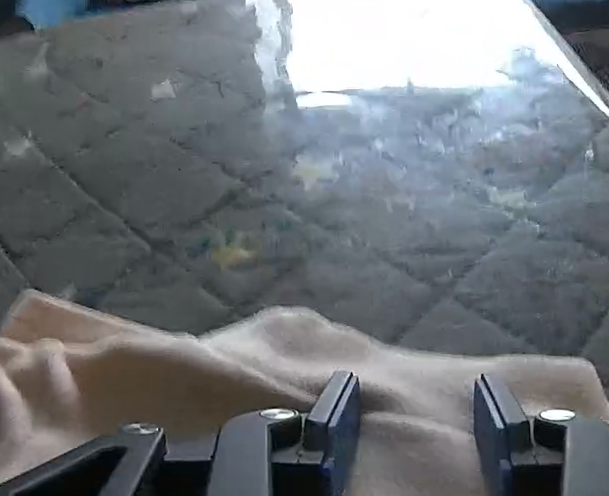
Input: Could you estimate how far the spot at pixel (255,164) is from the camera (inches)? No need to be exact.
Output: 12 in
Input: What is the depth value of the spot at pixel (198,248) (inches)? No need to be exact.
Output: 10 in
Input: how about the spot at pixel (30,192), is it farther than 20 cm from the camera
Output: Yep
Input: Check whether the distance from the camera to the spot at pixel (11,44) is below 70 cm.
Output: Yep
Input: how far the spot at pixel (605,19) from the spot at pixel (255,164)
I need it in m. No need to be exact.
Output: 1.33 m
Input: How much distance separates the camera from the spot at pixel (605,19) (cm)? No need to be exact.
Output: 129 cm
